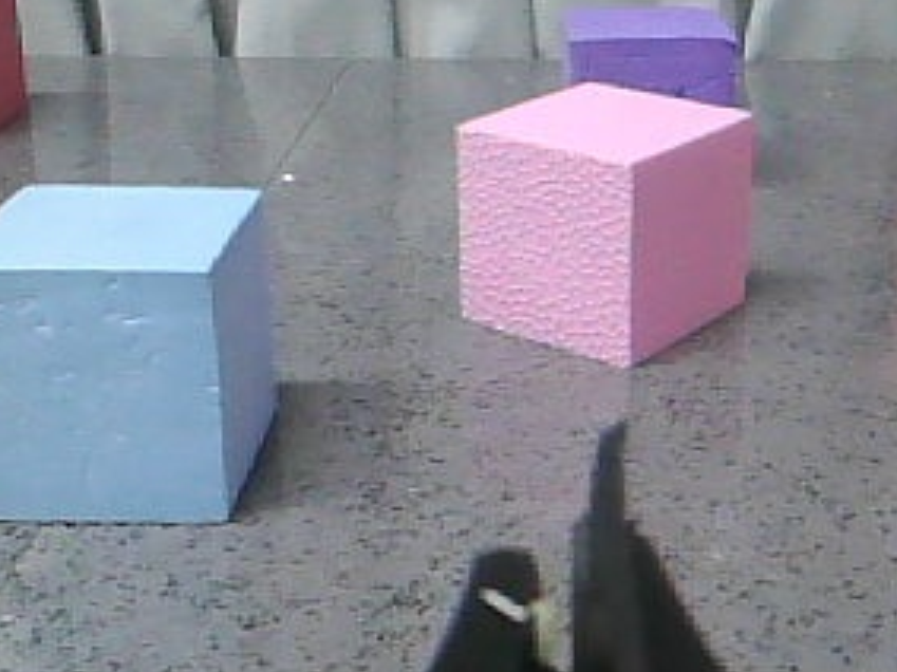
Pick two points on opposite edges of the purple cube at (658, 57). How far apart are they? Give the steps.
Real span ≈ 6.0 cm
Endpoints: (565, 57), (736, 57)
Span in pixels = 736 - 565 = 171 px
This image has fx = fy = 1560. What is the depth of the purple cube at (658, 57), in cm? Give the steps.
Distance = focal length × real span / span in pixels = 1560 × 6.0 / 171 = 54.7 cm
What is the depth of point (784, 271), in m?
0.492
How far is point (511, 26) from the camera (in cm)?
77.1
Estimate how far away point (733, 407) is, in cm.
40.0
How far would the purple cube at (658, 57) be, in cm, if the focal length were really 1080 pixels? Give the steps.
Distance = focal length × real span / span in pixels = 1080 × 6.0 / 171 = 37.9 cm
